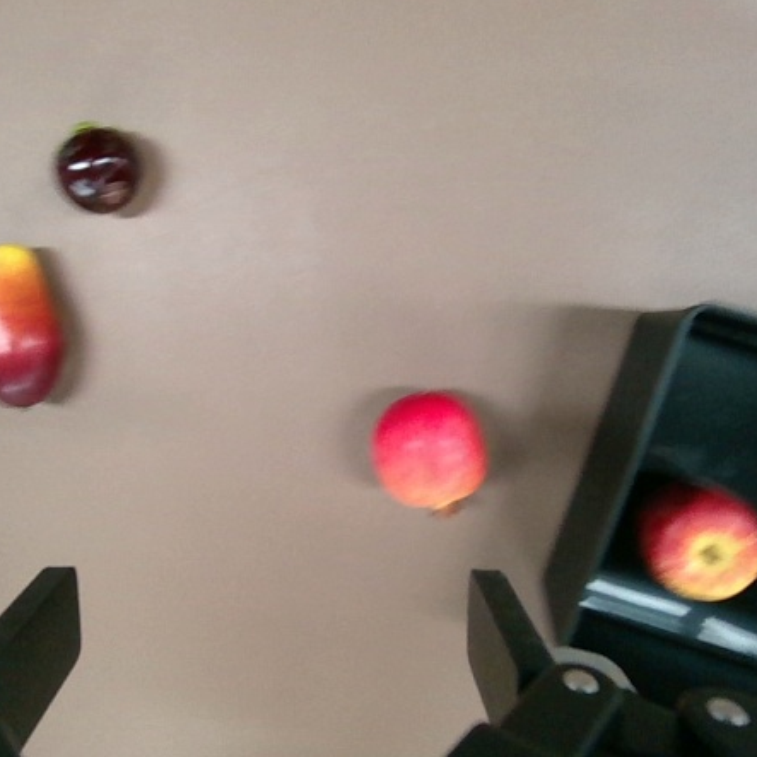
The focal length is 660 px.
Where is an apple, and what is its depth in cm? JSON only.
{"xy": [703, 542], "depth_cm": 40.7}
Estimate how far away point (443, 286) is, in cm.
47.7
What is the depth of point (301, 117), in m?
0.477
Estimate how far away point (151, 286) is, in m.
0.509
